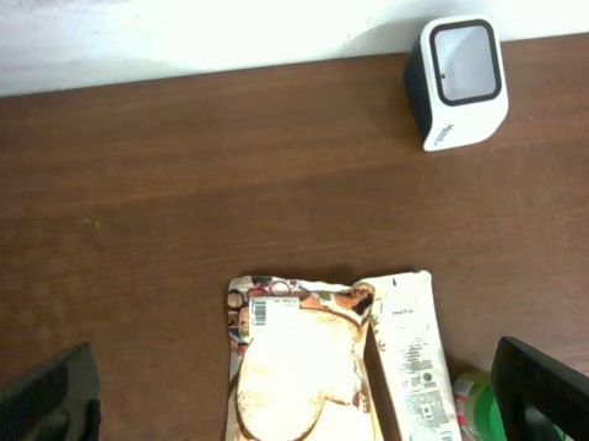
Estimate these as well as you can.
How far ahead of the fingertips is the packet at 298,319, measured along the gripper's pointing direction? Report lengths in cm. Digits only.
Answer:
24.0
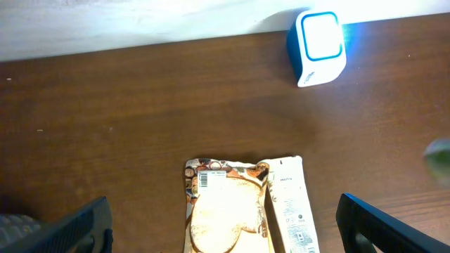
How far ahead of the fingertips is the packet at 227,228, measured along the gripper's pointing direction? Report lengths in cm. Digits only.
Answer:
19.1
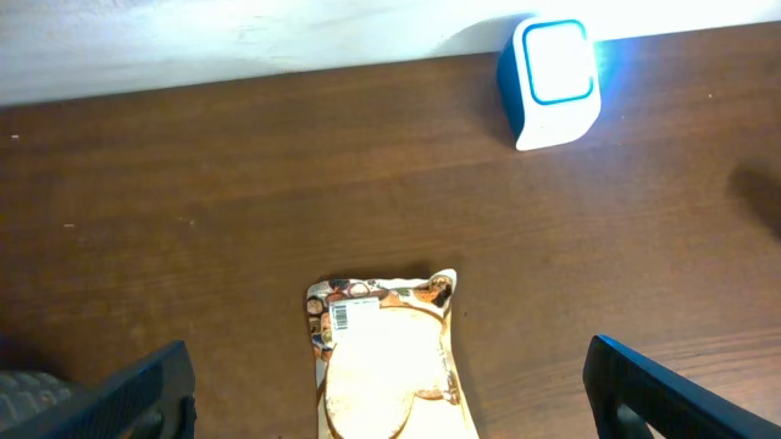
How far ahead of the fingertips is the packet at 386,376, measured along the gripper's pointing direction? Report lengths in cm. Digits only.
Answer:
20.2
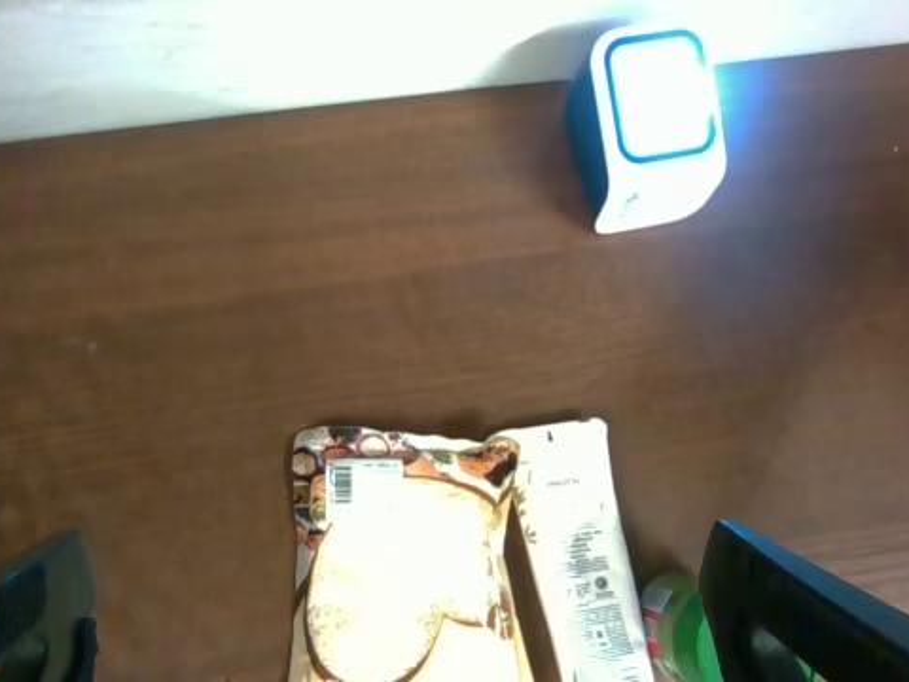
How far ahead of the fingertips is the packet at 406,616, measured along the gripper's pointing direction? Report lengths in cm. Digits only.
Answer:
19.1
